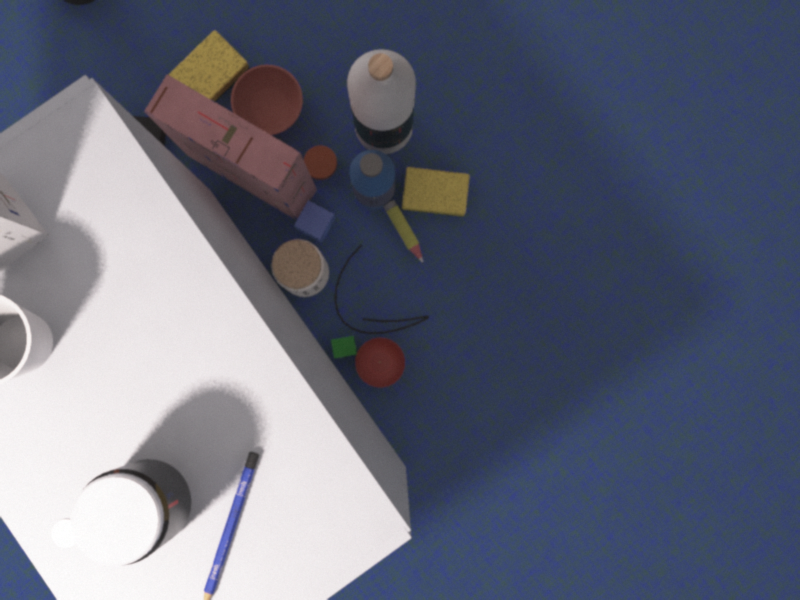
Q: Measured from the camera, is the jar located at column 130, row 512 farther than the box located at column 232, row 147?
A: Nope.
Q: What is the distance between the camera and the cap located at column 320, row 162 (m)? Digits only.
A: 1.55
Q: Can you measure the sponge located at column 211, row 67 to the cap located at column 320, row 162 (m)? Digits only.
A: 0.21
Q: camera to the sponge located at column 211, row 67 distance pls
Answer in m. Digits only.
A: 1.55
